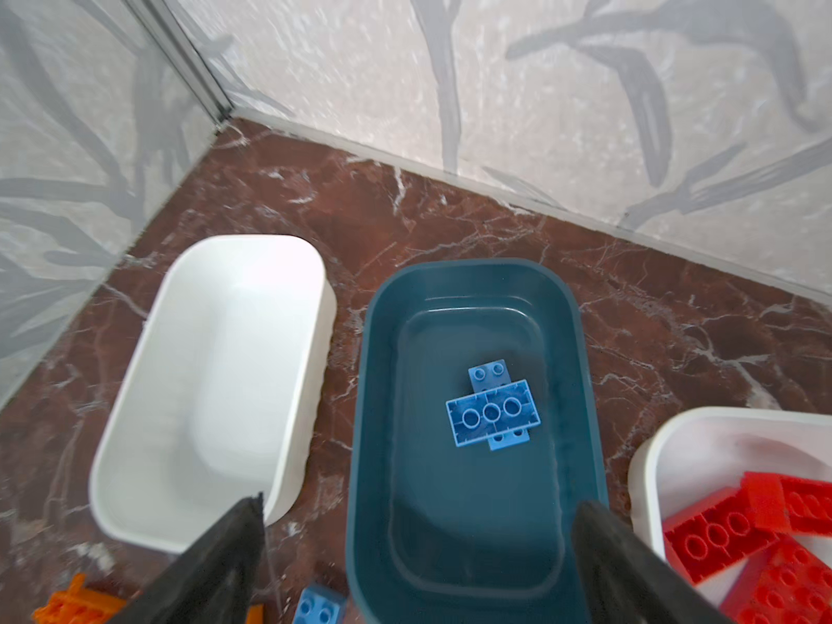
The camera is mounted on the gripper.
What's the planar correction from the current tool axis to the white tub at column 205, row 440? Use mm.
left: 197 / down: 168

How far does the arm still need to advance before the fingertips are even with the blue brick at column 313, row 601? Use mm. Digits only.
84

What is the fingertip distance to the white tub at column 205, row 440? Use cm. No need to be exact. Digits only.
32

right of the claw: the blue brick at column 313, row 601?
No.

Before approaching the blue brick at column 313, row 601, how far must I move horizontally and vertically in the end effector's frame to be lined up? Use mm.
left: 72 / down: 211

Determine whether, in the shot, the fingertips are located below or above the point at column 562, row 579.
Above.

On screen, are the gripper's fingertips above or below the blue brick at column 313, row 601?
Above.

